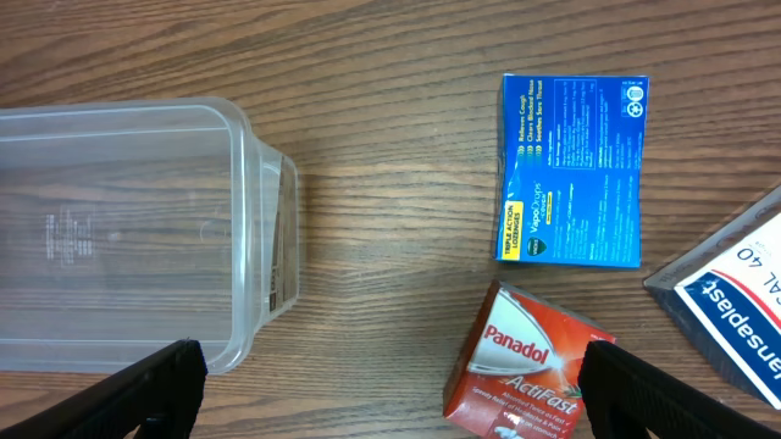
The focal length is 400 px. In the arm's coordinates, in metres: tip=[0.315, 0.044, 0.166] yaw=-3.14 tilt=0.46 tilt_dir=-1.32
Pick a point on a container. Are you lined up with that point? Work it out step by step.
Container: at (150, 194)
Going straight down, the gripper lands at: (420, 274)
Error right in the image ≈ -0.207 m
Error up in the image ≈ 0.055 m
Image right, in the arm's axes = (cos(yaw), sin(yaw)) = (cos(-3.14), sin(-3.14)) = (-1.000, -0.002)
Image up, in the arm's axes = (-sin(yaw), cos(yaw)) = (0.002, -1.000)
Move = error right * image right + error up * image up = -0.207 * (-1.000, -0.002) + 0.055 * (0.002, -1.000) = (0.207, -0.055) m
Goal = tip + move = (0.315, 0.044) + (0.207, -0.055) = (0.522, -0.011) m
Distance to move = sqrt(0.207^2 + (-0.055)^2) = 0.214 m
Lined up (within 0.02 m)? 0.214 >= 0.02, so no
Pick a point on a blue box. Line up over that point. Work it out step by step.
Blue box: at (574, 116)
Going straight down, the gripper lands at: (420, 274)
Error right in the image ≈ 0.091 m
Error up in the image ≈ 0.097 m
Image right, in the arm's axes = (cos(yaw), sin(yaw)) = (cos(-3.14), sin(-3.14)) = (-1.000, -0.002)
Image up, in the arm's axes = (-sin(yaw), cos(yaw)) = (0.002, -1.000)
Move = error right * image right + error up * image up = 0.091 * (-1.000, -0.002) + 0.097 * (0.002, -1.000) = (-0.091, -0.097) m
Goal = tip + move = (0.315, 0.044) + (-0.091, -0.097) = (0.224, -0.053) m
Distance to move = sqrt((-0.091)^2 + (-0.097)^2) = 0.133 m
Lined up before moving (within 0.02 m)? 0.133 >= 0.02, so no
